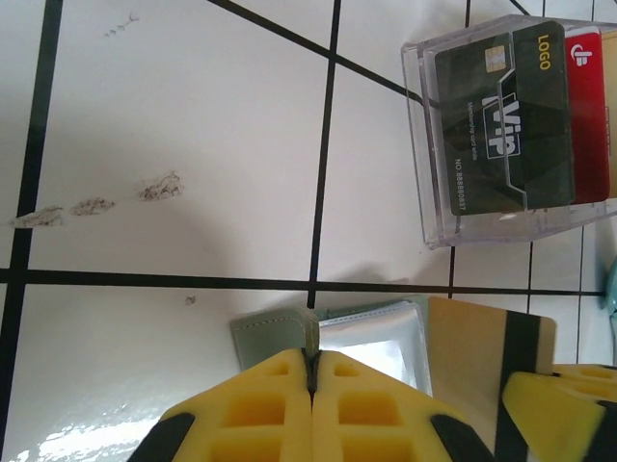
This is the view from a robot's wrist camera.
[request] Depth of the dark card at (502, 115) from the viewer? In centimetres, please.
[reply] About 18.5 cm
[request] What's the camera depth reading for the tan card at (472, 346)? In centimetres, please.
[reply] About 17.0 cm
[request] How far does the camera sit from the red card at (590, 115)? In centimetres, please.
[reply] About 19.2 cm
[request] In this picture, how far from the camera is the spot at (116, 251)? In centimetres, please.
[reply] About 11.5 cm
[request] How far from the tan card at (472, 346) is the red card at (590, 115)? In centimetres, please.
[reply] About 13.3 cm
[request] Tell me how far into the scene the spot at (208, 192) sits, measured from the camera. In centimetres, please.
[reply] About 13.3 cm
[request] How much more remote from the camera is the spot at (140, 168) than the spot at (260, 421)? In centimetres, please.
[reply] About 4.8 cm
